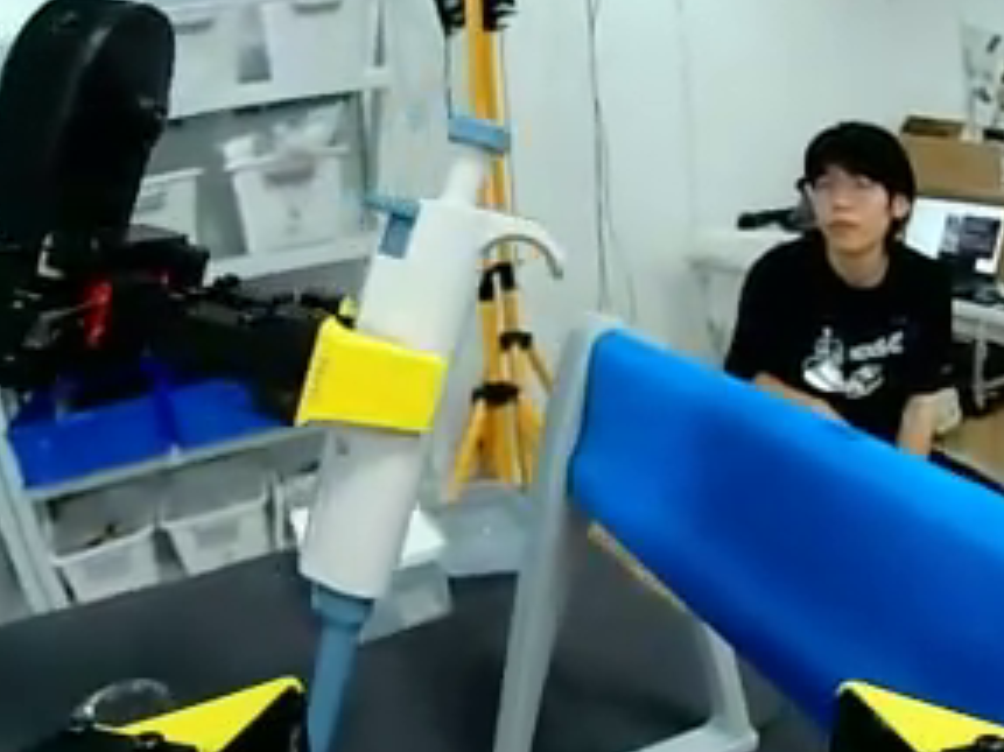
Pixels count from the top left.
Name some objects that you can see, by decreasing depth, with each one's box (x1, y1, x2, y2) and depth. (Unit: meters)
- white storage bin: [52, 486, 161, 602]; 1.772 m
- white storage bin: [161, 472, 273, 577]; 1.742 m
- blue storage bin: [164, 378, 280, 448]; 1.606 m
- white storage bin: [234, 150, 357, 252]; 1.601 m
- white storage bin: [168, 0, 248, 119]; 1.438 m
- blue storage bin: [7, 388, 171, 490]; 1.430 m

